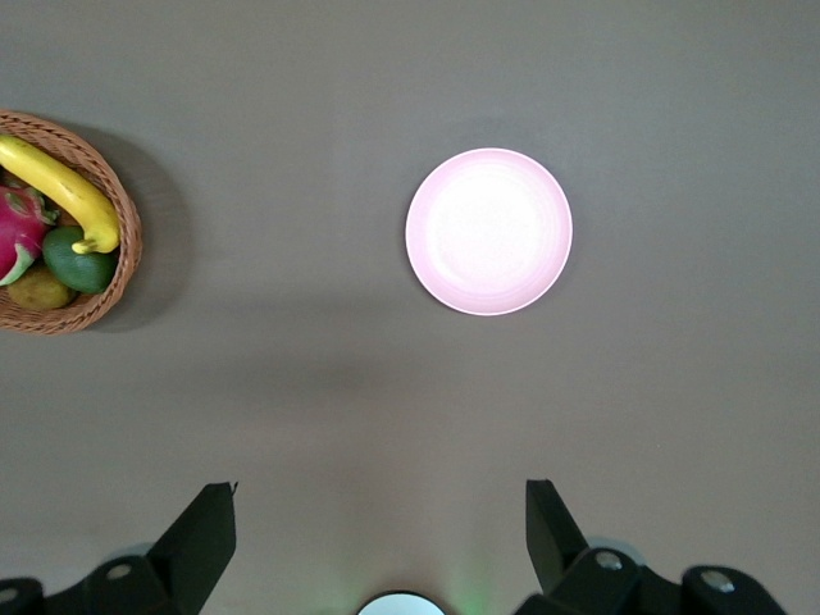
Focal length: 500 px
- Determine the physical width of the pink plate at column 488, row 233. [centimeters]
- I'd put it at 19.6 cm.
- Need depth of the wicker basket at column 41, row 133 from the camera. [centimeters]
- The wicker basket at column 41, row 133 sits about 54.1 cm away.
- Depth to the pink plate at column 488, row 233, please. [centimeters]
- 60.2 cm from the camera.
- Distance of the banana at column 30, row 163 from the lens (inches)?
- It's roughly 21.4 in from the lens.
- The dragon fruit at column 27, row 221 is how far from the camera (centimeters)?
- Looks like 54.5 cm.
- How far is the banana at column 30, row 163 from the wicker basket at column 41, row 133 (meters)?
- About 0.035 m.
